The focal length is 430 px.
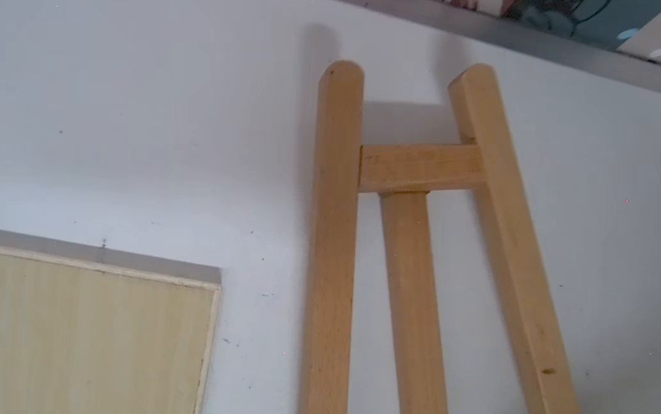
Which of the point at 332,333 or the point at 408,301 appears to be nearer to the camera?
the point at 332,333

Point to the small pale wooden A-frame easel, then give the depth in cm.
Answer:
(414, 342), 21.0 cm

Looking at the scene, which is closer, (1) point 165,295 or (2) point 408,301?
(1) point 165,295

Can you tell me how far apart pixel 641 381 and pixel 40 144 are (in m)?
0.341

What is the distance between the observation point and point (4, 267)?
0.571 feet

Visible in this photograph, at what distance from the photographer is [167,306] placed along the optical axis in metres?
0.190

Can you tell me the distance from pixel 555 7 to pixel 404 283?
0.205m

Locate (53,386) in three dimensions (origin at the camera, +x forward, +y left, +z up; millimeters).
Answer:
(169, 120, -73)

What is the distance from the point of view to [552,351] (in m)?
0.215

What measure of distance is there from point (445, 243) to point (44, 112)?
0.689 ft

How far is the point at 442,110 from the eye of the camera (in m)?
0.258

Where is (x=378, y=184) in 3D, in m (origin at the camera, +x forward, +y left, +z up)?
(0.204, -0.021, 0.009)

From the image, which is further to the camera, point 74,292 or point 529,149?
point 529,149

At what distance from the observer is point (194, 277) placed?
19.8cm

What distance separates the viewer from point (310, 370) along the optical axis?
7.16 inches

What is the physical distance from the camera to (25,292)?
0.174 metres

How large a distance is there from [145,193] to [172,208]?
14 mm

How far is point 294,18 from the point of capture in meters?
0.243

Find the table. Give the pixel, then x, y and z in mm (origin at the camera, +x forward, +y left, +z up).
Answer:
[11,76], at (194, 150, 57)
